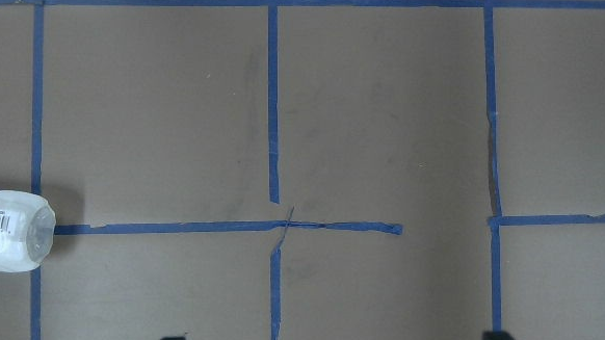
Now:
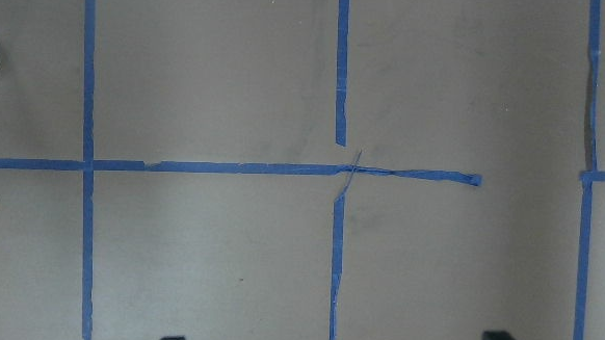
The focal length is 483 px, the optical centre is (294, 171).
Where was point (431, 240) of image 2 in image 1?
[361, 286]
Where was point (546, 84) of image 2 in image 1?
[453, 142]
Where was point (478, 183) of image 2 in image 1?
[399, 232]
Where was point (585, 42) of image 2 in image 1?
[484, 104]
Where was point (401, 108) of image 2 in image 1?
[328, 167]
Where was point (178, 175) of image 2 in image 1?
[123, 236]
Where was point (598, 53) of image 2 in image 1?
[495, 114]
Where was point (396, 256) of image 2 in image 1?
[330, 302]
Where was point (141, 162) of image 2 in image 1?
[87, 226]
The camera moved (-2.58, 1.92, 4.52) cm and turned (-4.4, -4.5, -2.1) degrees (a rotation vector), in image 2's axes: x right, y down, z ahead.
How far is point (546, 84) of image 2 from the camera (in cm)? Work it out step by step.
Same point in image 1: (453, 142)
Lens distortion: small
Corrected for the turn = (453, 142) rotated by (4.4, 4.5, 2.1) degrees = (499, 110)
Disparity in x = 499 - 546 = -47 px
Pixels from centre = 499 - 294 = 205 px
Depth = (focal length * move right - pixels from centre * move ahead) / disparity = (483 * (-2.58) - 205 * 4.52) / (-47) = (-1246.14 - 926.6) / (-47) = -2172.74 / (-47) = 46.2 cm
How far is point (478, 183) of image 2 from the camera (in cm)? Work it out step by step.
Same point in image 1: (399, 232)
Lens distortion: small
Corrected for the turn = (399, 232) rotated by (4.4, 4.5, 2.1) degrees = (437, 200)
Disparity in x = 437 - 478 = -41 px
Pixels from centre = 437 - 294 = 143 px
Depth = (focal length * move right - pixels from centre * move ahead) / disparity = (483 * (-2.58) - 143 * 4.52) / (-41) = (-1246.14 - 646.36) / (-41) = -1892.5 / (-41) = 46.2 cm
